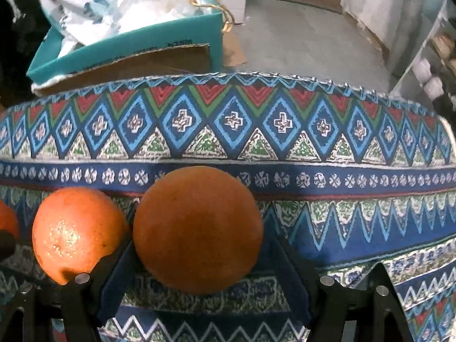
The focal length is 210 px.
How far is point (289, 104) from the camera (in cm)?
14.2
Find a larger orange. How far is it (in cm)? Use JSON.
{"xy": [197, 231], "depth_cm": 8.6}
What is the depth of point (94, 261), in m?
0.094
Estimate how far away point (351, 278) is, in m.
0.117
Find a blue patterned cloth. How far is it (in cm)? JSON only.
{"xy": [355, 173], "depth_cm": 13.6}
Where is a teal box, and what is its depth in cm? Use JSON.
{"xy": [201, 29], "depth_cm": 25.8}
